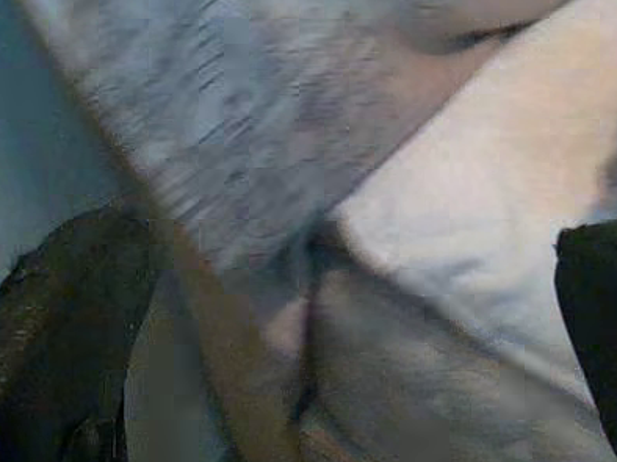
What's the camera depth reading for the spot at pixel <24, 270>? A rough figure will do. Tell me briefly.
The spot at pixel <24, 270> sits about 8 cm away.
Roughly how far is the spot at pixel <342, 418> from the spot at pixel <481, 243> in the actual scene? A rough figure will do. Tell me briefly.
Around 25 cm, point to point.
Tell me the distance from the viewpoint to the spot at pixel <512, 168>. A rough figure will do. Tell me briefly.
I'd say 52 cm.
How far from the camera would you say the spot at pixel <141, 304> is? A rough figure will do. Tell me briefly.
Around 10 cm.
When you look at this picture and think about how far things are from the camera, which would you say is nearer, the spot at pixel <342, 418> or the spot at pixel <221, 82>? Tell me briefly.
Pretty sure it's the spot at pixel <221, 82>.
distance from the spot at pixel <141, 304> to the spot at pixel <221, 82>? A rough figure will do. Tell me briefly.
I'd say 35 cm.
